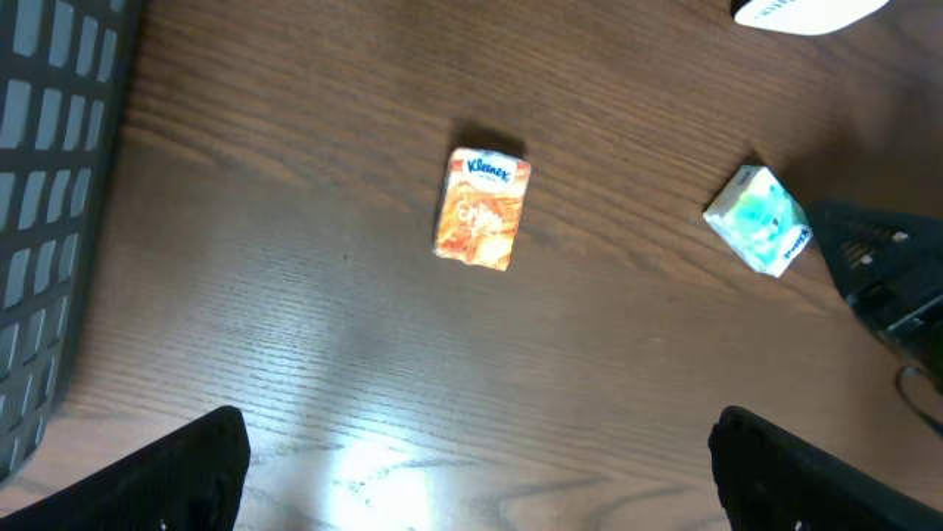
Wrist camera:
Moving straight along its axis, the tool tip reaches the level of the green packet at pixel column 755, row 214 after 10.5 inches.
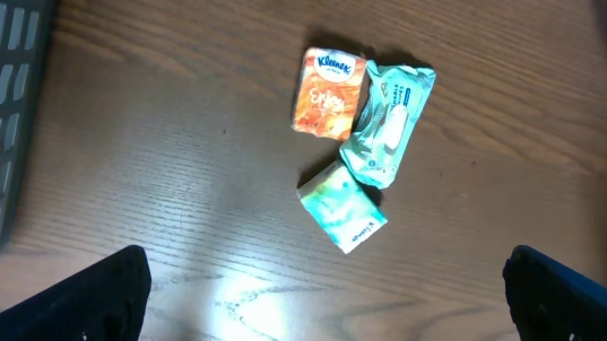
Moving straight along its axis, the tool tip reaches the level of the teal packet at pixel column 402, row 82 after 9.5 inches.
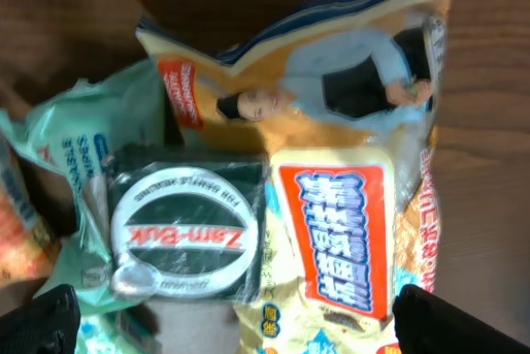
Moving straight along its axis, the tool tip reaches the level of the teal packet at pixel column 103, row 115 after 2.6 inches.
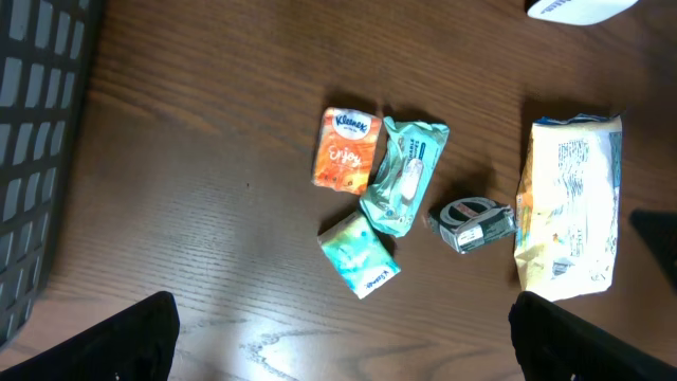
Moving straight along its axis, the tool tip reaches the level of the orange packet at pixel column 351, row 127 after 9.3 inches.
